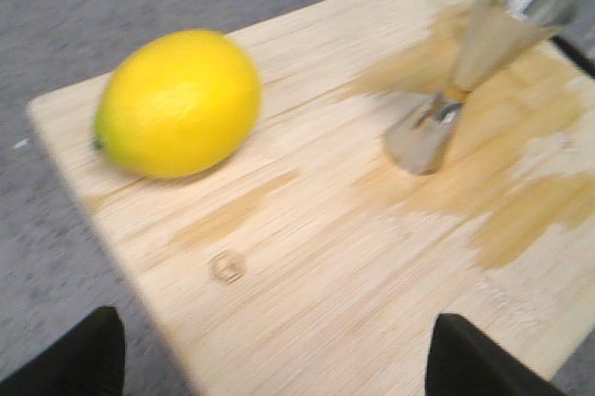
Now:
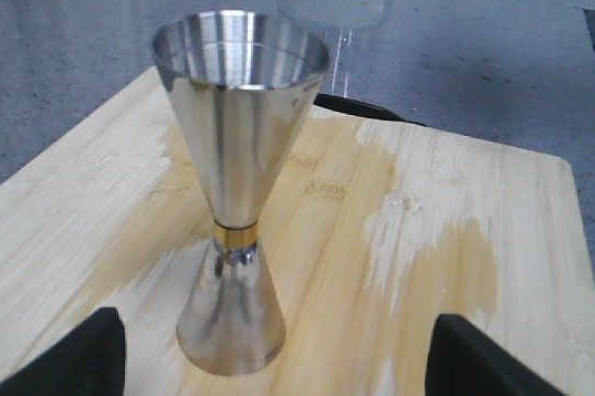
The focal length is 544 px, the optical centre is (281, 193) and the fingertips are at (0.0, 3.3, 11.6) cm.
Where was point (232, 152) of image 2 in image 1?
[486, 48]
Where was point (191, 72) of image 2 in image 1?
out of view
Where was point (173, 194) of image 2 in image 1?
[420, 57]
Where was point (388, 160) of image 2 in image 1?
[578, 111]
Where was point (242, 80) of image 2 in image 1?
[518, 9]
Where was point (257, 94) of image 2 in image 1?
[517, 21]
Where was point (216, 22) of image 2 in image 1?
out of view
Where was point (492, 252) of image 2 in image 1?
out of view
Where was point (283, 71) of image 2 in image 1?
[541, 15]
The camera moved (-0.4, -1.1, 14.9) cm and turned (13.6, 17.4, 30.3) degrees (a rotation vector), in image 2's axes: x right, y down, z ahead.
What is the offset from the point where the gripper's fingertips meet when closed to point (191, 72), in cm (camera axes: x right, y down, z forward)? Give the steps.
Match in image 1: out of view, so can't triangulate
Depth ≈ 14.9 cm
Right of the camera = (x - centre x) * depth / focal length = (191 - 281) * 14.9 / 544 = -2.5 cm
Down from the camera = (y - centre y) * depth / focal length = (72 - 193) * 14.9 / 544 = -3.3 cm
From the fingertips = (right, down, depth) - fingertips = (-2.5, -3.3, 14.9) - (0.0, 3.3, 11.6) = (-2.5, -6.6, 3.3) cm
Is that point where the fingertips would close? no
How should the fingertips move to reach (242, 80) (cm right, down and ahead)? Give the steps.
Match in image 1: (518, 9)
Lens distortion: too large to triangulate
Depth ≈ 15.8 cm
Right of the camera = (x - centre x) * depth / focal length = (242 - 281) * 15.8 / 544 = -1.1 cm
Down from the camera = (y - centre y) * depth / focal length = (80 - 193) * 15.8 / 544 = -3.3 cm
From the fingertips = (right, down, depth) - fingertips = (-1.1, -3.3, 15.8) - (0.0, 3.3, 11.6) = (-1.1, -6.6, 4.2) cm
Is that point where the fingertips would close? no
